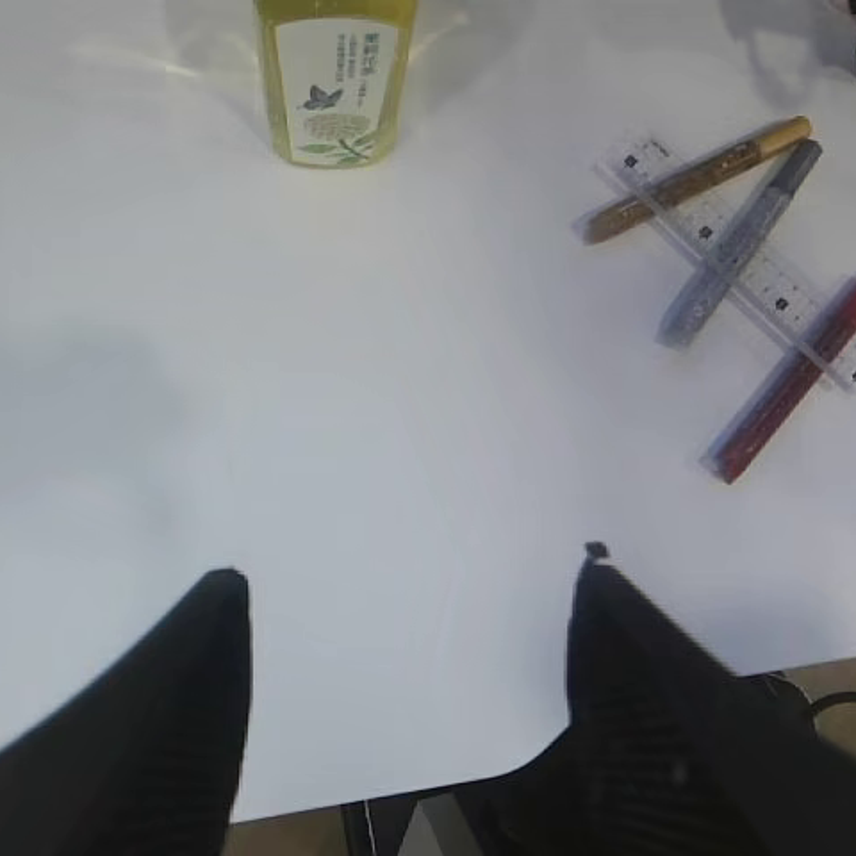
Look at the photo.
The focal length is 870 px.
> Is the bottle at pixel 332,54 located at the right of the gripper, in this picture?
no
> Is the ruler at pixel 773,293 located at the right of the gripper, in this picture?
yes
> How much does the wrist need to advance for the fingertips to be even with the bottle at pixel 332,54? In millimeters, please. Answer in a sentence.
The gripper's remaining advance to be level with the bottle at pixel 332,54 is 247 mm.
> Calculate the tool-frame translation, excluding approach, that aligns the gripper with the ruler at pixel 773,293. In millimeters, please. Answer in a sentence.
The alignment correction needed for the ruler at pixel 773,293 in the tool frame is 184 mm right and 36 mm down.
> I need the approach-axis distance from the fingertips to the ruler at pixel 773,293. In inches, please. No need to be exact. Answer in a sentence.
Depth-wise, along the approach, the ruler at pixel 773,293 lies in front of the fingers by 13 in.
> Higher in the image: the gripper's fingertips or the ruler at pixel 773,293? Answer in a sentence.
In the image, the ruler at pixel 773,293 appears higher than the gripper's fingertips.
